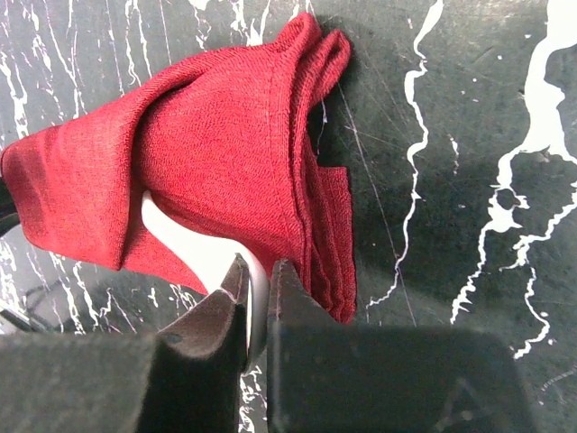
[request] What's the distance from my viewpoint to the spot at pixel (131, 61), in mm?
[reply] 197 mm
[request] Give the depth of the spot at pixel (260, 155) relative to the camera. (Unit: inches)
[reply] 6.0 in
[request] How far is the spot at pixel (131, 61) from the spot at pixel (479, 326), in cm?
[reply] 20.0 cm
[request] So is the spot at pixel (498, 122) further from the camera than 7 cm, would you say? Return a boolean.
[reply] true
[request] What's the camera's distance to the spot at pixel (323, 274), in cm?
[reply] 16.2 cm
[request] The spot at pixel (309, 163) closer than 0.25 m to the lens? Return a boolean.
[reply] true
